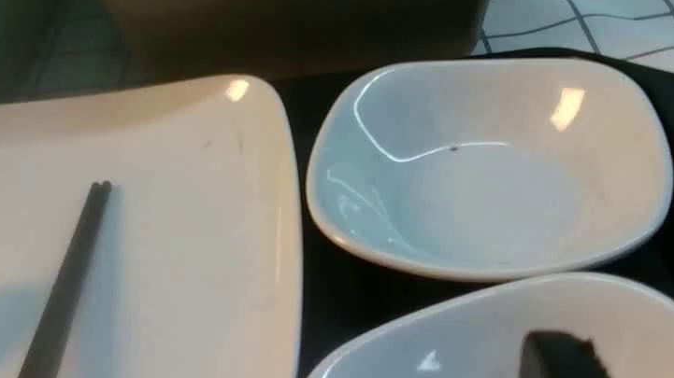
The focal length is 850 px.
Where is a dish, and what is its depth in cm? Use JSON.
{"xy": [497, 189], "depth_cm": 35.0}
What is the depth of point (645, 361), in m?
0.256
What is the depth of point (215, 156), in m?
0.378
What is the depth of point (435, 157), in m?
0.371
